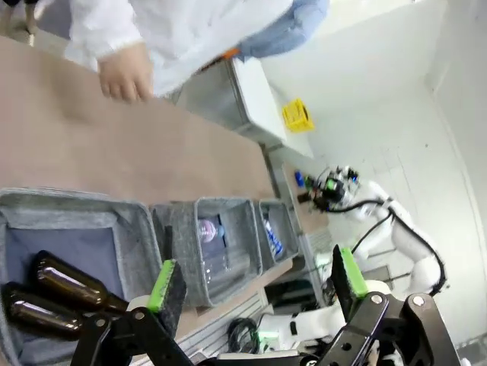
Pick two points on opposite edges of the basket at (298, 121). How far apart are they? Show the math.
Real span ≈ 27.8 cm
Edge pixels: (289, 103), (303, 131)
Span in the image = √((303 - 289)² + (131 - 103)²) = 31 px
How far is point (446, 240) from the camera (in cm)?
279.0
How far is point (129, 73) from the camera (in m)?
0.37
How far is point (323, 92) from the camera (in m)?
2.88
